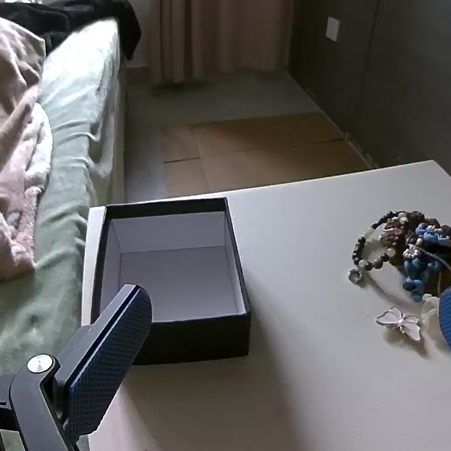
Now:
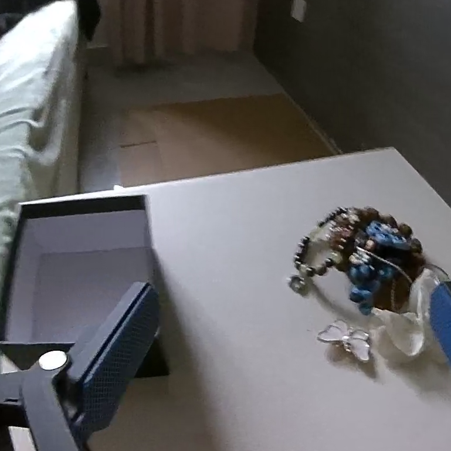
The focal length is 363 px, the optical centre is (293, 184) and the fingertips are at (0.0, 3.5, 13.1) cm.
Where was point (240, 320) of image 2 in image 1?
[308, 308]
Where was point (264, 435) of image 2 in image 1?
[332, 407]
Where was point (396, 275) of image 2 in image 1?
[442, 267]
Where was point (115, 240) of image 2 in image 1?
[195, 239]
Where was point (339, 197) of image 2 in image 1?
[388, 203]
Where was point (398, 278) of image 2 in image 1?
[443, 270]
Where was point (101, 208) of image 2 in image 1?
[182, 210]
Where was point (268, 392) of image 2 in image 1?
[335, 369]
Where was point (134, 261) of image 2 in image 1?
[213, 258]
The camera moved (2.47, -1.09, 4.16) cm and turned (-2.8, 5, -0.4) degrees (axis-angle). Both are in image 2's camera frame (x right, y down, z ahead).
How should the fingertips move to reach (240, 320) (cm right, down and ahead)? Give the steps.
In image 1: (308, 308)
Lens distortion: too large to triangulate
Estimated depth ~ 24.6 cm
Right of the camera ~ -3.8 cm
Down from the camera ~ 9.8 cm
Offset = (right, down, depth) - fingertips = (-3.8, 9.8, 24.6) - (0.0, 3.5, 13.1) = (-3.8, 6.3, 11.5) cm
Between the fingers? no
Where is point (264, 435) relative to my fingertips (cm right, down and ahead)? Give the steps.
In image 1: (332, 407)
Lens distortion: too large to triangulate
Estimated depth ~ 18.3 cm
Right of the camera ~ -1.8 cm
Down from the camera ~ 15.4 cm
Offset = (right, down, depth) - fingertips = (-1.8, 15.4, 18.3) - (0.0, 3.5, 13.1) = (-1.8, 11.9, 5.2) cm
Between the fingers? no
